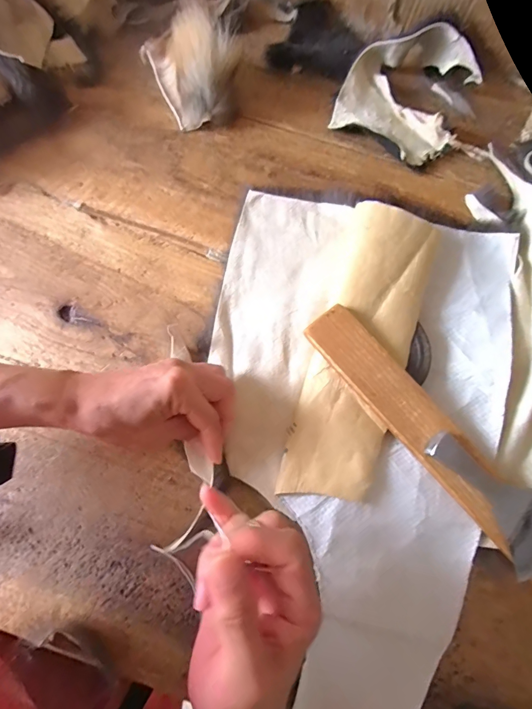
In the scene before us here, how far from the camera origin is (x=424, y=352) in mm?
346

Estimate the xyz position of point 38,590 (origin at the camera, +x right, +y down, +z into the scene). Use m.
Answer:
(-0.195, 0.202, 0.317)

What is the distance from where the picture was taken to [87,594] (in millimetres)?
318

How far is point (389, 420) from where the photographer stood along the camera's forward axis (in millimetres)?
324

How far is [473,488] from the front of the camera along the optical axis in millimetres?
315

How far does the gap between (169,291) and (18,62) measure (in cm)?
25.6

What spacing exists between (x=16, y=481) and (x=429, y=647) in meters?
0.383

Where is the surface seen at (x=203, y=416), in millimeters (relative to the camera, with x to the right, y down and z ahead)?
(-50, 50, 297)

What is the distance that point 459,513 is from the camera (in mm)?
326

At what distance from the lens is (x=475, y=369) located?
351mm

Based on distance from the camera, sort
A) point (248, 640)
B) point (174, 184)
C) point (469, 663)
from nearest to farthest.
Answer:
point (248, 640), point (469, 663), point (174, 184)

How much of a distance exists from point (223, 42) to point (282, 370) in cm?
32.8

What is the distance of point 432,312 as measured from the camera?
0.366 m

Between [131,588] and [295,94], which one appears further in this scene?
[295,94]

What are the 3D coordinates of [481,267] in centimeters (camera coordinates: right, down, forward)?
(21.7, -8.8, 37.4)

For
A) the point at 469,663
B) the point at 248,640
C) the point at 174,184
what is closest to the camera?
the point at 248,640

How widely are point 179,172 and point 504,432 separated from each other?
16.52 inches

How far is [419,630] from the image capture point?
30.5 cm

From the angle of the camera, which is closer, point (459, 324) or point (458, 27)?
point (459, 324)

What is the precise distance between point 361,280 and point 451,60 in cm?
29.8

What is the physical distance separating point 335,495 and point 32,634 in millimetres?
278

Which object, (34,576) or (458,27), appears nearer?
(34,576)

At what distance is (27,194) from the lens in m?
0.394
